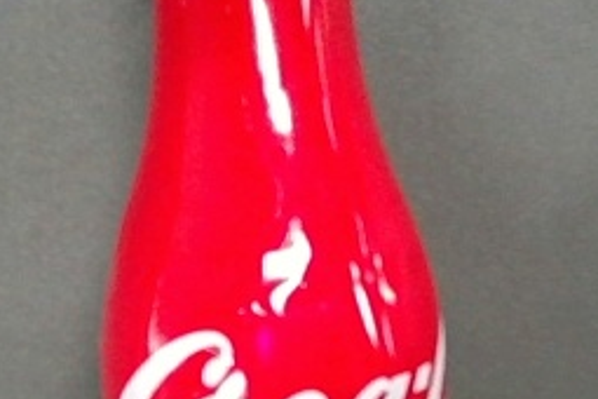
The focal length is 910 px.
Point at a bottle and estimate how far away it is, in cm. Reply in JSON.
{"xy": [273, 329], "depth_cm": 10.7}
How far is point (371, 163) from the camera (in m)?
0.116
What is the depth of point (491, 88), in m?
0.161
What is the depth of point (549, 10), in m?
0.160
